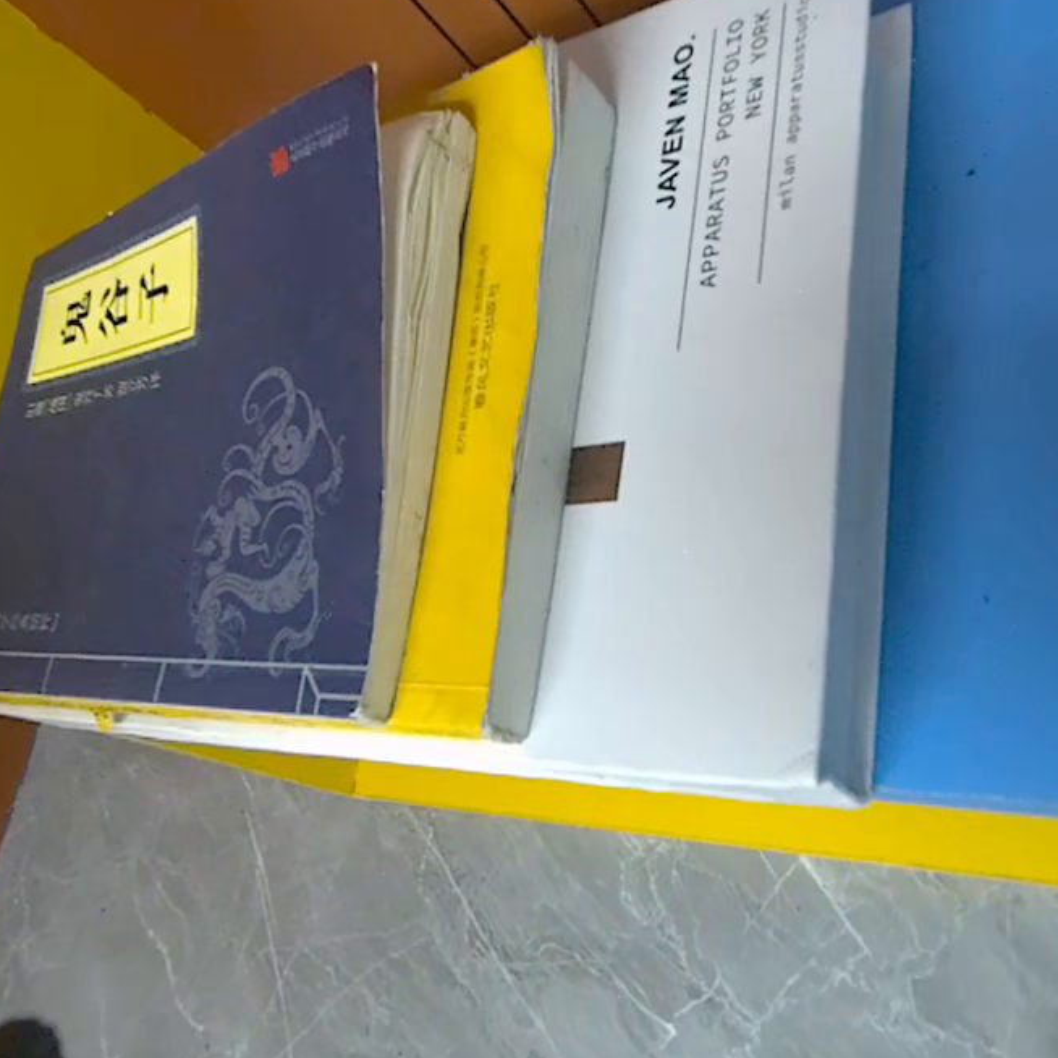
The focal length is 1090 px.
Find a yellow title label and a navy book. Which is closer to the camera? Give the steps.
Yellow title label: pixel (125, 303), depth: about 30.8 cm
Navy book: pixel (169, 539), depth: about 26.8 cm
Depths: 26.8 < 30.8
Closer to the camera: navy book
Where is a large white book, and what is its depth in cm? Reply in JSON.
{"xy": [719, 573], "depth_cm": 20.1}
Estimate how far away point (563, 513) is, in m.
0.23
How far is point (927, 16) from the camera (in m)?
0.25
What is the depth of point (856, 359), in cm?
20.7
